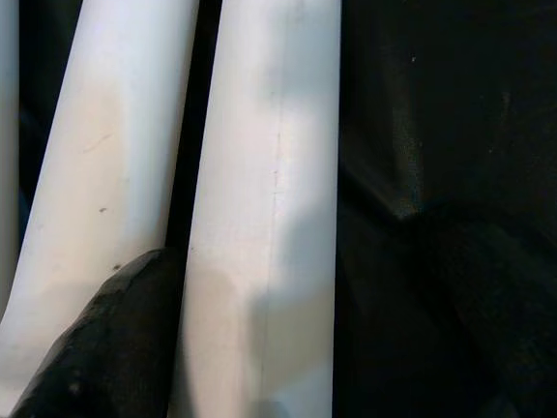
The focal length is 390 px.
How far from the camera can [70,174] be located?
0.097m

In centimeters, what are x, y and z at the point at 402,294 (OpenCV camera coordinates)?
(3.2, 2.2, 10.1)

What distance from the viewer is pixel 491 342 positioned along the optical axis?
7.0 centimetres

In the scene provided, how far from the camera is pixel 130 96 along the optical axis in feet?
0.331

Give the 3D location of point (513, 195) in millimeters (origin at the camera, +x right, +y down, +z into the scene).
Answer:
(57, -3, 95)

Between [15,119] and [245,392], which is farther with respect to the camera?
[15,119]

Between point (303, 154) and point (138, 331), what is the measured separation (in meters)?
0.052

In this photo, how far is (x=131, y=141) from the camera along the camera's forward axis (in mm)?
99

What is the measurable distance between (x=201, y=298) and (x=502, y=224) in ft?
0.241

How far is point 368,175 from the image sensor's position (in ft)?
0.347

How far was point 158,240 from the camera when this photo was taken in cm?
10.2

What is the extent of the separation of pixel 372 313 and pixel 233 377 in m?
0.041

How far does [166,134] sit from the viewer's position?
0.345ft

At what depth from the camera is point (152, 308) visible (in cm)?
8.2

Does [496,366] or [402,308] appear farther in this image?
[402,308]

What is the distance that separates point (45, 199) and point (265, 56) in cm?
6.6

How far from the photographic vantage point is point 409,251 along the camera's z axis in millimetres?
102

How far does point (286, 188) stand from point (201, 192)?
21mm

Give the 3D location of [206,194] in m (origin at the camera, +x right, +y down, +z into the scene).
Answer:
(-0.017, -0.003, 0.094)

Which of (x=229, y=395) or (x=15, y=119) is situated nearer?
(x=229, y=395)

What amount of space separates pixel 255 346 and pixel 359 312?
3.4cm
